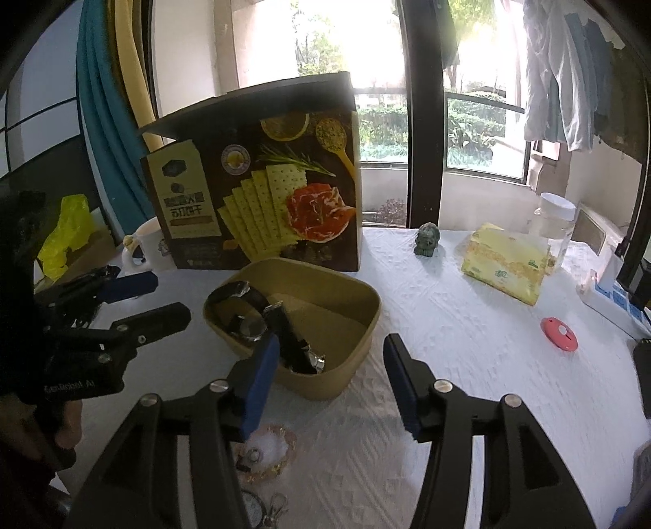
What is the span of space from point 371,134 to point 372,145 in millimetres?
94

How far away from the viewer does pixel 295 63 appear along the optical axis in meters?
1.446

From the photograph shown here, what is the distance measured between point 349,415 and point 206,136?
0.339 meters

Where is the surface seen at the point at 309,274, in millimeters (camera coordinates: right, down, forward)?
(-21, 2, 272)

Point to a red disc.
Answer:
[560,334]

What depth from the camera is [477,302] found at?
26.7 cm

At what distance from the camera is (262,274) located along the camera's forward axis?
0.292 meters

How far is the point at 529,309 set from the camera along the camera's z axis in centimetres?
23.7

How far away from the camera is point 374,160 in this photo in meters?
1.864

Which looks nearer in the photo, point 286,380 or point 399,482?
point 399,482

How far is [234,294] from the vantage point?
0.218 m

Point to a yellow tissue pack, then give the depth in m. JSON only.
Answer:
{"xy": [505, 265], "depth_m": 0.259}

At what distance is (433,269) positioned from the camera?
1.083 feet

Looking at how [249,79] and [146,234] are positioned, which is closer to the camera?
[146,234]

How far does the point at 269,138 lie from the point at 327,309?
0.675 ft

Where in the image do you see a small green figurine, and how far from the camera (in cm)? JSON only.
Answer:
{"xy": [425, 240], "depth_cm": 34.2}

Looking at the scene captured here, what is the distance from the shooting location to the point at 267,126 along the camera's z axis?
0.786ft

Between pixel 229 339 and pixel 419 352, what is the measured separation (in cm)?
17.7

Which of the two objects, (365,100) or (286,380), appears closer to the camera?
(286,380)

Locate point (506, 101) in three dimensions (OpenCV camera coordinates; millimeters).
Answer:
(1403, -1351, 1238)
